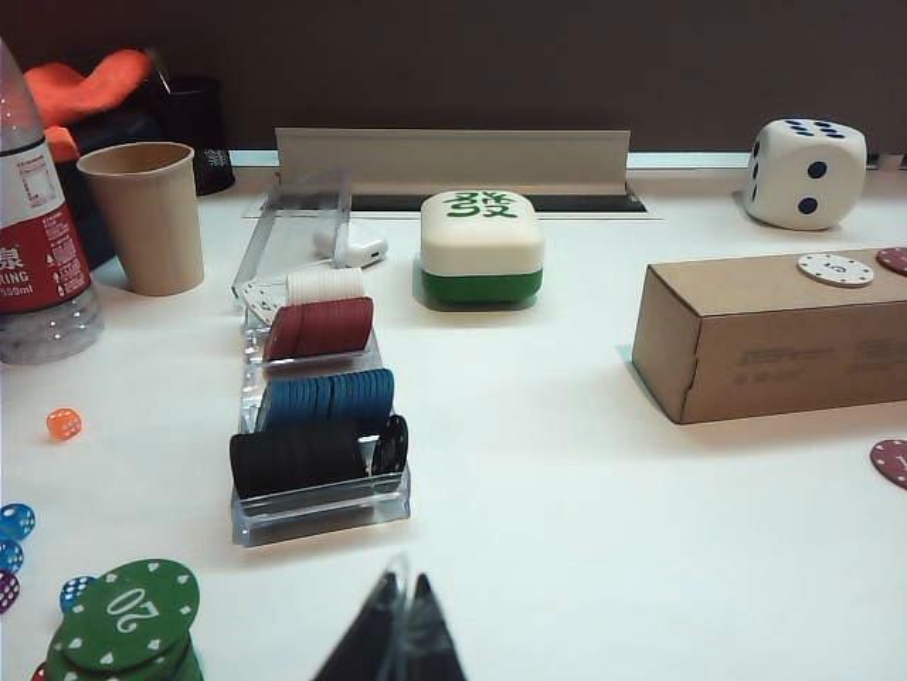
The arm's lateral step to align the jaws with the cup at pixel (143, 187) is 8.0in left.
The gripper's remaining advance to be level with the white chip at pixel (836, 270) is 10.5in.
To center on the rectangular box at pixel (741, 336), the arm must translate right.
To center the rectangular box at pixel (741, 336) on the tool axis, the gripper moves 5.7in right and 3.0in down.
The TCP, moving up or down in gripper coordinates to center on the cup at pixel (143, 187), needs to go 1.4in down.
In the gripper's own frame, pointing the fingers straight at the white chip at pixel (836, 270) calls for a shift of 8.3in right and 2.3in down.
